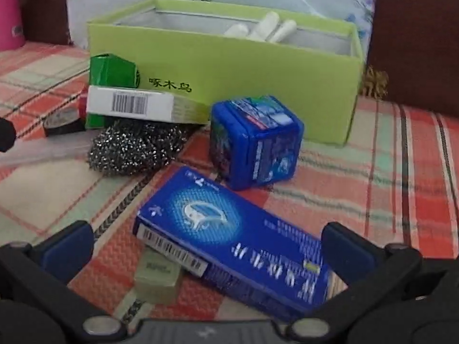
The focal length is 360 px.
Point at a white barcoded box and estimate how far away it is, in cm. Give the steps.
Location: (143, 105)
Opposite edges: (146, 120), (149, 90)
Size in the image = √((149 − 146)² + (120 − 90)²) = 30 px
Actual size ≈ 2.0 cm
Distance from the camera = focal length × actual size / size in the image = 360 × 2.0 / 30 = 24.0 cm
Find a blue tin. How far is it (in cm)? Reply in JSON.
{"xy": [255, 141], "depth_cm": 24.6}
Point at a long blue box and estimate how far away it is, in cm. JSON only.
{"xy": [239, 244], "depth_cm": 18.3}
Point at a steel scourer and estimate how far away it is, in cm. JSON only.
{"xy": [133, 148], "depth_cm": 26.4}
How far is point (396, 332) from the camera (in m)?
0.049
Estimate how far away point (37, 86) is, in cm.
42.1
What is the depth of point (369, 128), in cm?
35.4
